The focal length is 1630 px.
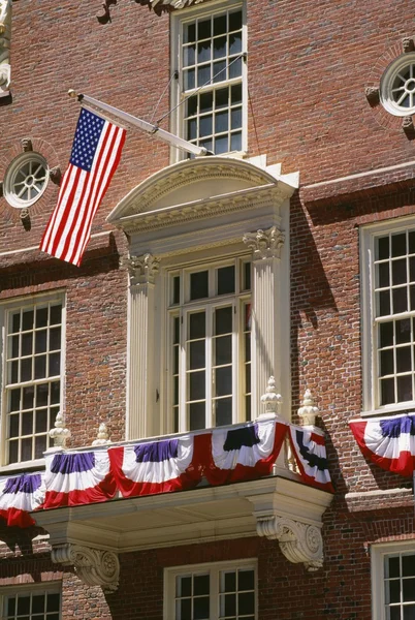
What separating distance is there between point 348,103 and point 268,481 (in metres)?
6.00

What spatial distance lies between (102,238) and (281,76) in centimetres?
386

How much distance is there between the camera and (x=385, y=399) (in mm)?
22750

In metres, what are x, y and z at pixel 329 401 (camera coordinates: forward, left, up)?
(23.03, -1.73, -1.29)

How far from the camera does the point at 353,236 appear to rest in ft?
76.9

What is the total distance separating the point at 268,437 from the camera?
21.8m

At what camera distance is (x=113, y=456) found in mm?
23141

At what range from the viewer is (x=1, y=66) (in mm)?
28375

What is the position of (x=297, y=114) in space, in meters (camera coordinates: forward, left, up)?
(24.56, -1.36, 2.95)

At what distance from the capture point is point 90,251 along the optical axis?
2614 centimetres

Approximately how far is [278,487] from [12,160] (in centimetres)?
878

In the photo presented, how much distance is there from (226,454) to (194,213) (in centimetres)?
439

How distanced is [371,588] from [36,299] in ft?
26.0

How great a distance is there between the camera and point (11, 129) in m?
27.8

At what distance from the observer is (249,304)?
79.6 feet

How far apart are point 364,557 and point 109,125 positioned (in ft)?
25.3

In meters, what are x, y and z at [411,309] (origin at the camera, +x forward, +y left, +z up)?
(22.83, -2.86, 0.01)

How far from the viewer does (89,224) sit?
80.0 feet
